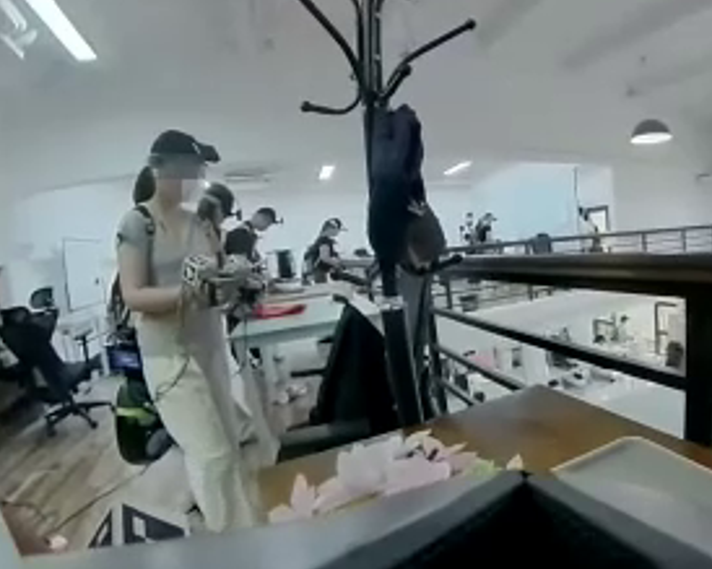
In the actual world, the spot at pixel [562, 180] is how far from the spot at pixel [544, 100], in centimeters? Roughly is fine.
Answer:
around 125 centimeters
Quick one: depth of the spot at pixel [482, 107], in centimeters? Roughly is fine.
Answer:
around 461 centimeters
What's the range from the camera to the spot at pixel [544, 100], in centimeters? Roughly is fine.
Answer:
around 442 centimeters
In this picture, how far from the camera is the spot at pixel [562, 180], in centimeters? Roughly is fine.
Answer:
around 503 centimeters
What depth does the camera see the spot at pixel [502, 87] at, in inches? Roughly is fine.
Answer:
around 176 inches
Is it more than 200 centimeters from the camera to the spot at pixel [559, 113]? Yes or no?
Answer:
yes
